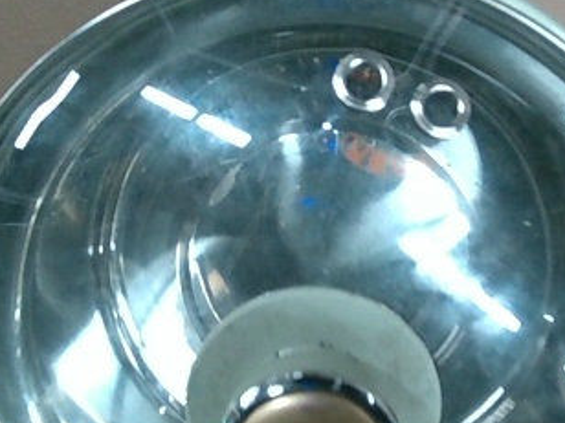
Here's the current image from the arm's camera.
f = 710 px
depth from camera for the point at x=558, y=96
19.6 centimeters.
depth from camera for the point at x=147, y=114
21.6 centimeters.
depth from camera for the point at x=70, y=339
22.7 centimeters.
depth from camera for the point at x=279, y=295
16.4 centimeters.
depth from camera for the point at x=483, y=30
19.4 centimeters.
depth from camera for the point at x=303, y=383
14.7 centimeters.
